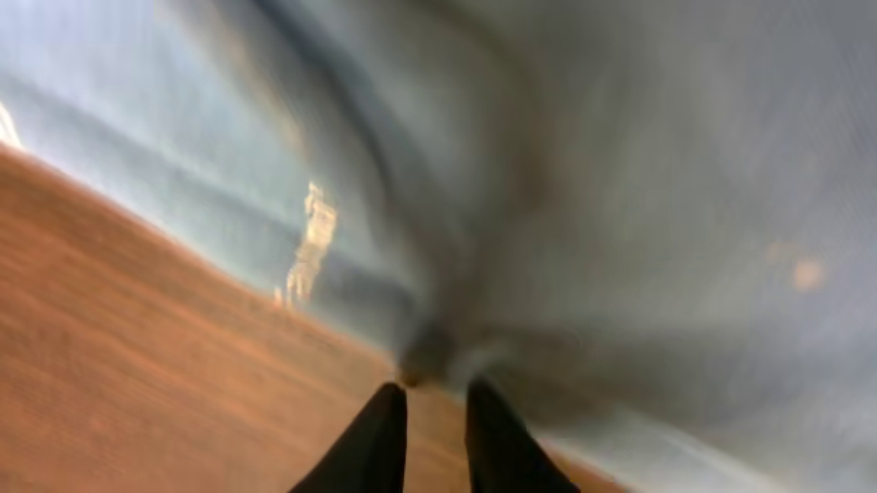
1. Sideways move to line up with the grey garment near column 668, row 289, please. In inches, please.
1.8 to the right
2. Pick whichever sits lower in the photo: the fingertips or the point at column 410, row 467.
the point at column 410, row 467
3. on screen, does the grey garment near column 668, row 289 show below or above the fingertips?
above
